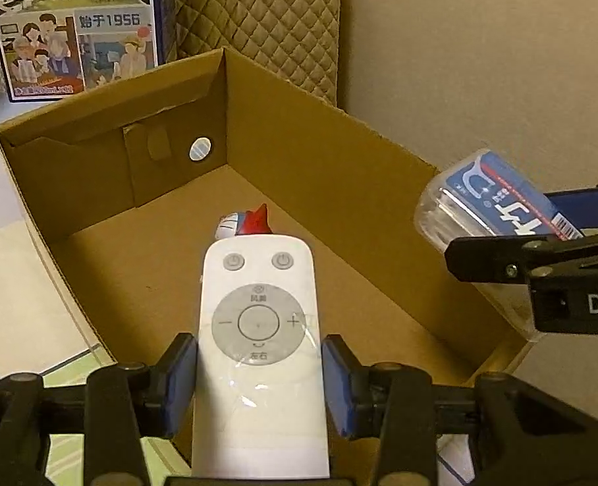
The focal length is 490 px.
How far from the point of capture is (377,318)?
0.368 m

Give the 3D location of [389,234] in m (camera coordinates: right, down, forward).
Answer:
(0.065, -0.006, 0.349)

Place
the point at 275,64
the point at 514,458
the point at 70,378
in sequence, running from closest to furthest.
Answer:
the point at 514,458 → the point at 70,378 → the point at 275,64

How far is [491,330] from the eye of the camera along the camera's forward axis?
31.0 cm

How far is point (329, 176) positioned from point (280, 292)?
0.222 m

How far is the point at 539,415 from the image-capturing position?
0.082 m

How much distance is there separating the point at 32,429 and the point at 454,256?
16.7 cm

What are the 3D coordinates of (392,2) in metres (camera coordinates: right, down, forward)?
(0.176, -0.433, 0.806)

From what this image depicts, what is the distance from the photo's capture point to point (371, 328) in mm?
363

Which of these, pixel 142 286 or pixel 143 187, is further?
pixel 143 187

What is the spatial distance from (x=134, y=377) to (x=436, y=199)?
146mm

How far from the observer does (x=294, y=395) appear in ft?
0.470

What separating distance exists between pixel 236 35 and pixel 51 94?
0.304 m

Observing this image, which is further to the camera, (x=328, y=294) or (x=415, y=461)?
(x=328, y=294)

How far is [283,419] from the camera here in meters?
0.139

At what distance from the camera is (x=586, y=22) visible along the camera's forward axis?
0.562 metres

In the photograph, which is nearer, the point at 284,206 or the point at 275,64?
the point at 284,206

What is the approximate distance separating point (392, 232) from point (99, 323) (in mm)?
224

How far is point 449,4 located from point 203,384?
2.557 ft

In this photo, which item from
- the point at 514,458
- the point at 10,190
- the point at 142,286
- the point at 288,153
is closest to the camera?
the point at 514,458

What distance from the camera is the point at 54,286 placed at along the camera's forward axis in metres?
0.363

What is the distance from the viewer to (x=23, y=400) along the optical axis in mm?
79

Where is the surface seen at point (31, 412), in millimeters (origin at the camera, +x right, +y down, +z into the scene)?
(-48, 31, 76)
